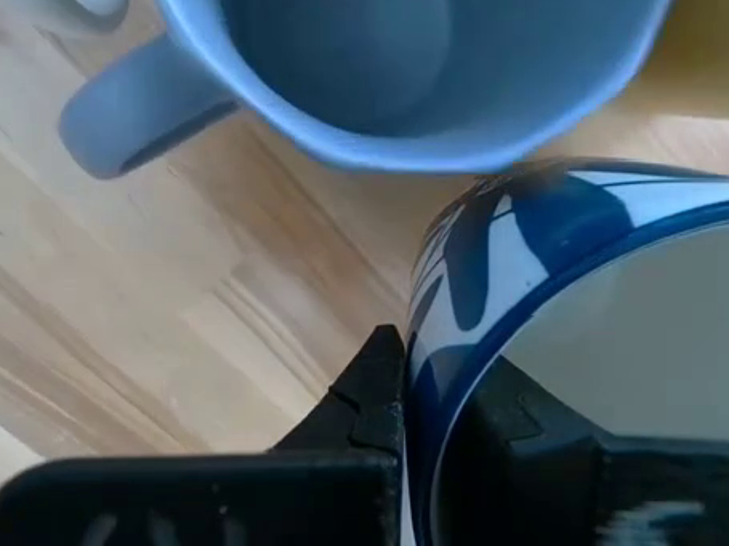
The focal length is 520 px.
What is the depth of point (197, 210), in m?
0.217
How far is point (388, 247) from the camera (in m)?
0.234
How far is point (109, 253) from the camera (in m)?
0.215
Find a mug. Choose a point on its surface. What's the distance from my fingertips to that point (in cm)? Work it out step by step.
Where the fingertips would meet: pixel (418, 347), depth ≈ 10.9 cm
Mug: pixel (417, 71), depth ≈ 17.6 cm
Forward = object depth − fingertip depth = 17.6 − 10.9 = 6.7 cm
Right of the fingertips ≈ 0.6 cm
Down from the fingertips ≈ -8.2 cm
Straight-line distance = √(forward² + right² + down²) = √(6.7² + 0.6² + (-8.2)²) = 10.6 cm
